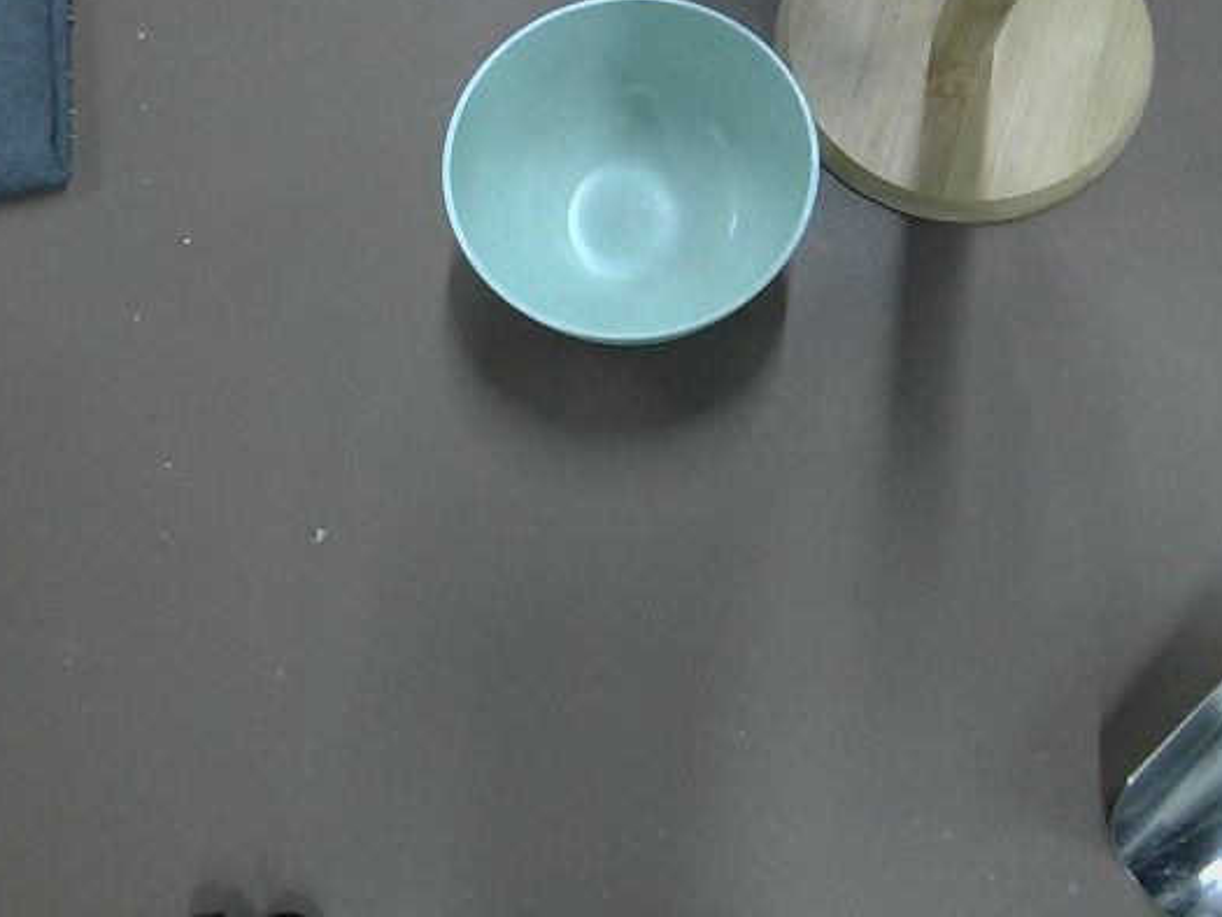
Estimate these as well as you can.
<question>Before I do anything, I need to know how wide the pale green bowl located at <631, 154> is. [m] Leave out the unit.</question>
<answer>0.131</answer>
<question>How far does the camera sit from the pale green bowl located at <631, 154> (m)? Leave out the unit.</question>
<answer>0.428</answer>
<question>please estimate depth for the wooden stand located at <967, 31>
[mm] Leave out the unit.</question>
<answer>406</answer>
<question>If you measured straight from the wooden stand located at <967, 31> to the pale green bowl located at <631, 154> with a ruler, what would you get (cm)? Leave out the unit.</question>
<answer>13.5</answer>
